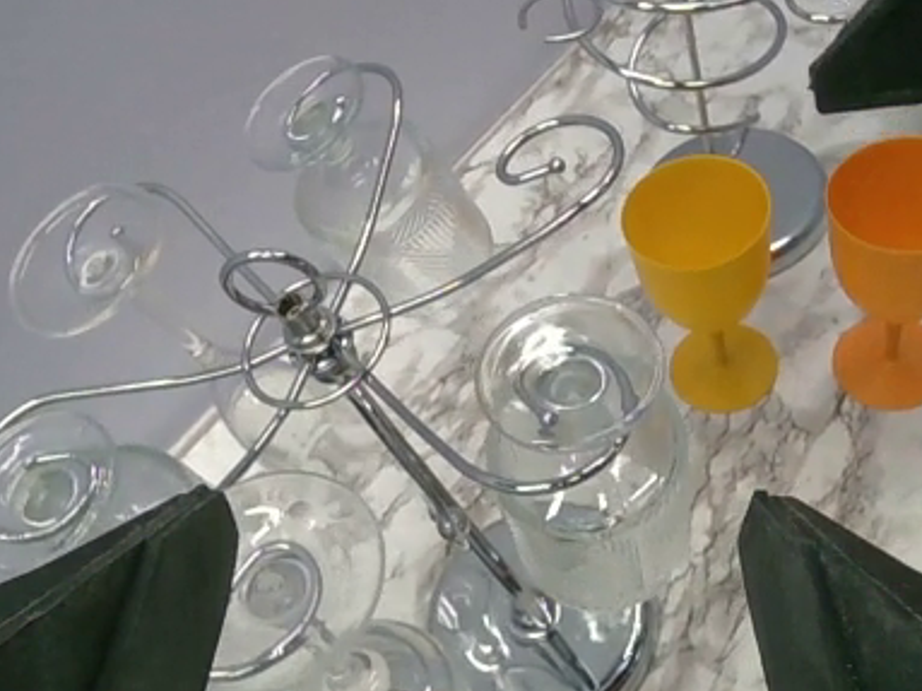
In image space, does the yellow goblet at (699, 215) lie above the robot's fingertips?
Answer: Yes.
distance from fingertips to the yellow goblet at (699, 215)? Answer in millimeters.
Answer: From the end effector fingertips to the yellow goblet at (699, 215) it is 446 mm.
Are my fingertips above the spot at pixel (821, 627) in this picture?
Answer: Yes.
